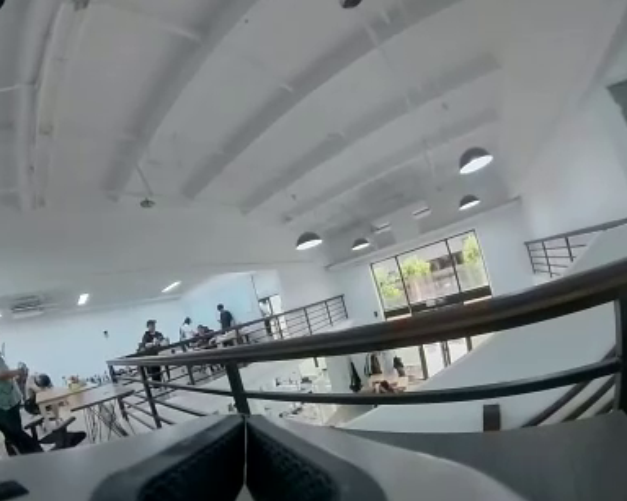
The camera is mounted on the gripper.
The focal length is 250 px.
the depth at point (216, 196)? 5.04 meters.
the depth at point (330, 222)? 7.19 meters.
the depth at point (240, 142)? 3.81 meters.
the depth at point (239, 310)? 5.62 meters.
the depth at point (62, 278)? 2.48 meters.
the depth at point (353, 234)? 7.34 meters.
